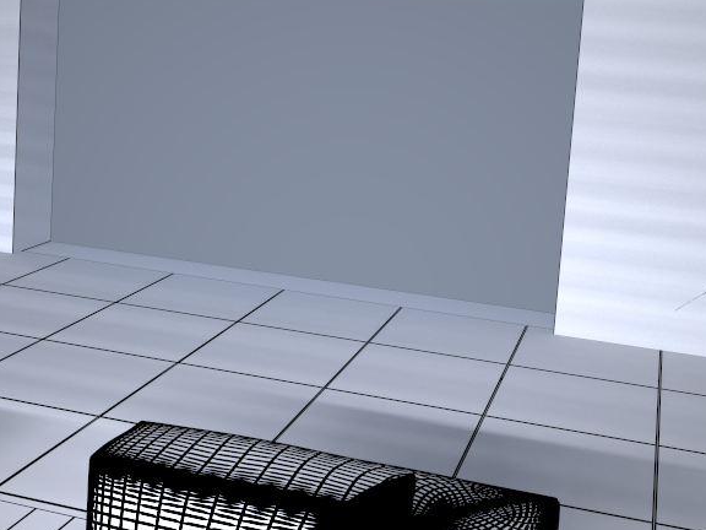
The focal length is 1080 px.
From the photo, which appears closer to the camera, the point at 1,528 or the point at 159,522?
the point at 159,522

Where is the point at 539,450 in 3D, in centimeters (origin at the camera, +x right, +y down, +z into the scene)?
(62, 61, 372)

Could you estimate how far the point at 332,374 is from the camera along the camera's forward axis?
169 inches

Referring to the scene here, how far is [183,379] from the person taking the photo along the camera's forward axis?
13.5 ft

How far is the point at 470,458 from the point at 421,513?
1.65 meters

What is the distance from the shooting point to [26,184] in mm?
5761

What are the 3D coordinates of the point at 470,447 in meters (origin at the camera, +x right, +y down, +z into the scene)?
(0.39, 0.60, 3.71)

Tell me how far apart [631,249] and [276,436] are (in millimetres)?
1981

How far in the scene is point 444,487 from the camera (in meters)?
2.10

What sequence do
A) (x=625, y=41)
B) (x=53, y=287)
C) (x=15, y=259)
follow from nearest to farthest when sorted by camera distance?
(x=625, y=41) < (x=53, y=287) < (x=15, y=259)

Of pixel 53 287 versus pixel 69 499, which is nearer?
pixel 69 499

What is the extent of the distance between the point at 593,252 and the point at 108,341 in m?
2.15

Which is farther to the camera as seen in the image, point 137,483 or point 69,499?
point 69,499

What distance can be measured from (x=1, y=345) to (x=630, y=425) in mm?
2431

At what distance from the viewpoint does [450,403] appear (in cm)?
409

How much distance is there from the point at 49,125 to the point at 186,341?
77.5 inches

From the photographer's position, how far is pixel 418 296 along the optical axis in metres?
5.50

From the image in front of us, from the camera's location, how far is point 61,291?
16.9 ft

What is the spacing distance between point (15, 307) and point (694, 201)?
119 inches

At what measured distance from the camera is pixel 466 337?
4.87 m

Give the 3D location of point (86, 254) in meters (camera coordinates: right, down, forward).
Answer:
(-1.43, -0.06, 5.85)

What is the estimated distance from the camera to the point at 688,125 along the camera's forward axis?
15.2 feet

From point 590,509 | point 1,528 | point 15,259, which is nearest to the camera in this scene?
point 1,528
